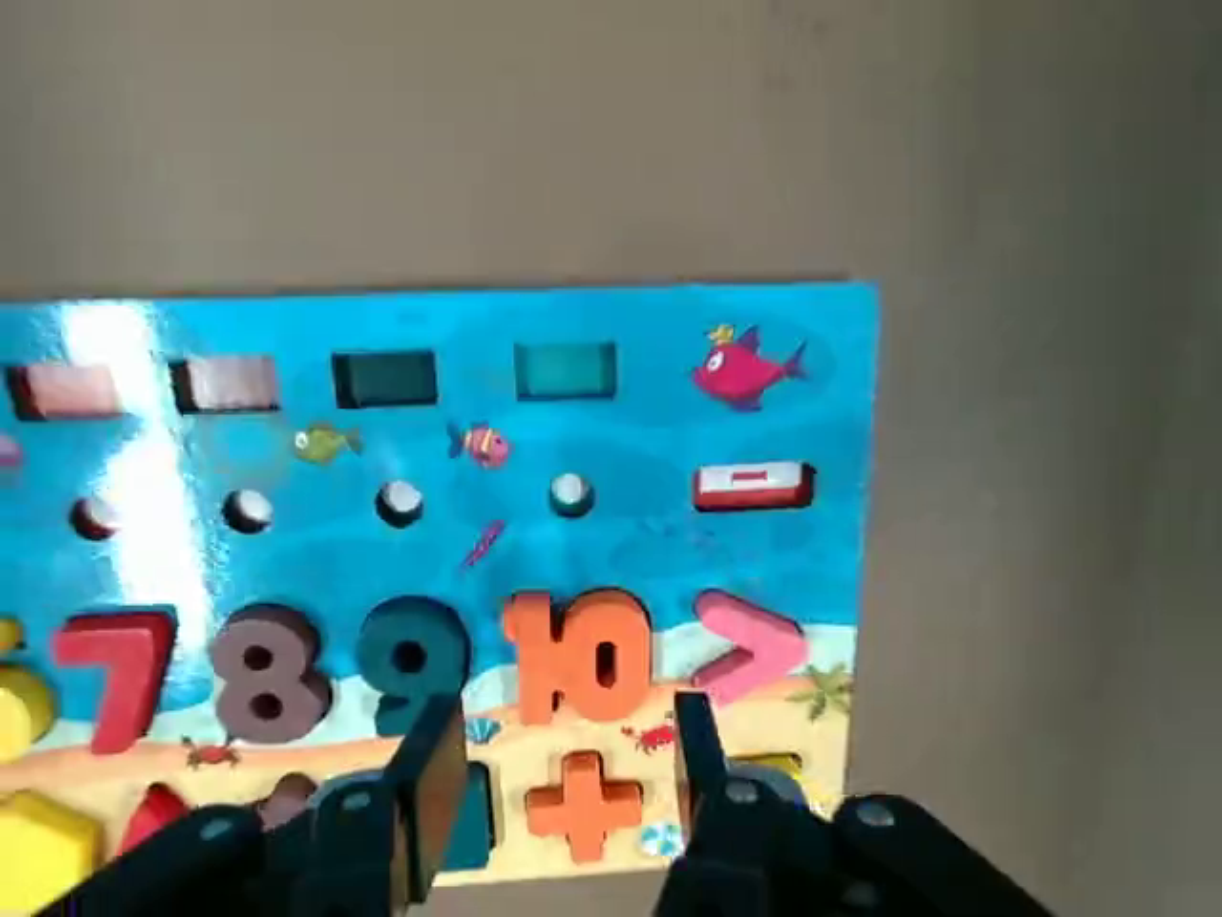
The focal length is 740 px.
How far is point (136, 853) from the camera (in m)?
0.10
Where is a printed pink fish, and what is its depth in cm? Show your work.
Location: (732, 373)
Edge pixels: (738, 407), (759, 341)
Apparent size = sqrt((759 - 738)^2 + (407 - 341)^2) = 69 px
True size: about 1.8 cm
Distance = focal length * true size / apparent size = 740 * 1.8 / 69 = 19.3 cm
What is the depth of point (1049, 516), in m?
0.21
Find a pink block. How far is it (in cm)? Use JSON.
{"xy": [770, 644], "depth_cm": 20.8}
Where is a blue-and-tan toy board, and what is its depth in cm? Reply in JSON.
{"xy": [294, 516], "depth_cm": 19.2}
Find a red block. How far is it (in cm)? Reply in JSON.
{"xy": [128, 644], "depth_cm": 19.1}
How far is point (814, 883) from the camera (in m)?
0.10
